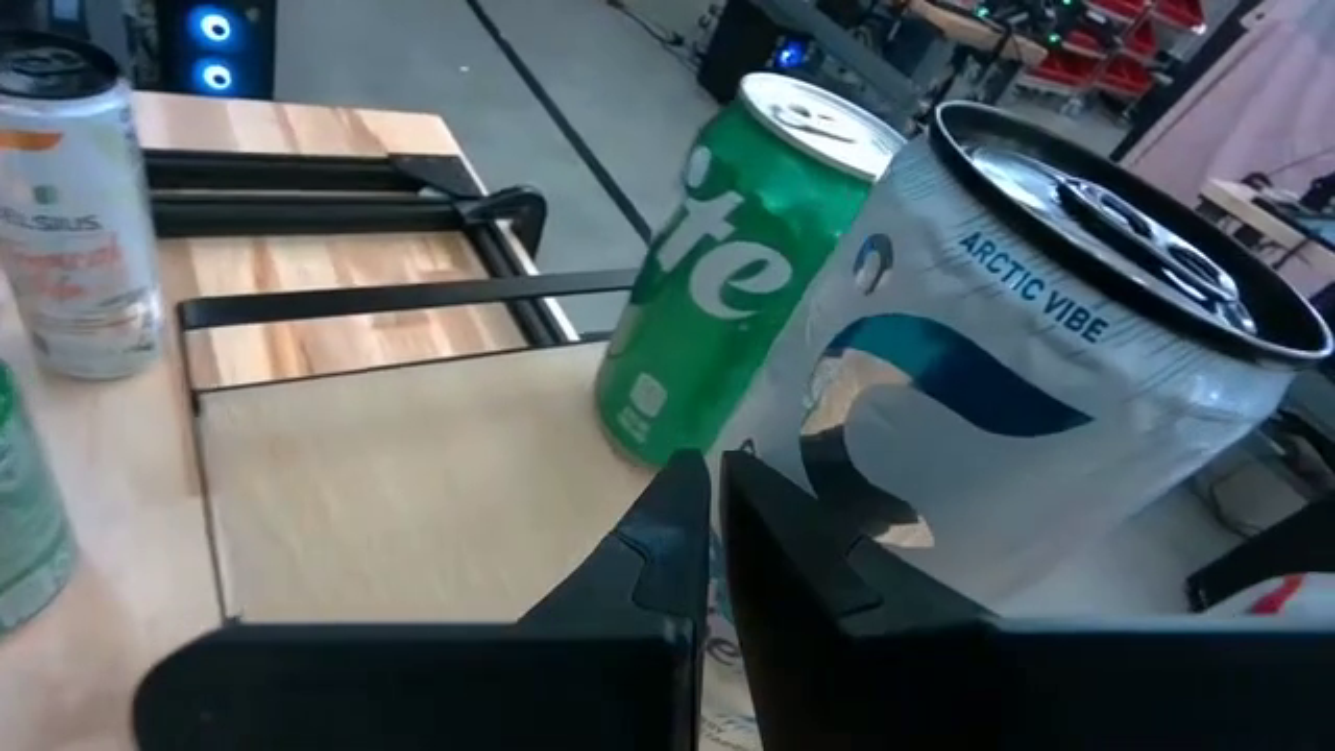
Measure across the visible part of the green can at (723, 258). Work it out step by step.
Physical span: about 12.4 cm
Edges: (611, 435), (829, 94)
Span in pixels = sqrt((829 - 611)^2 + (435 - 94)^2) = 405 px
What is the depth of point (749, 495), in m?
0.087
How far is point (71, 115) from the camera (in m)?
0.259
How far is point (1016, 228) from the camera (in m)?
0.087
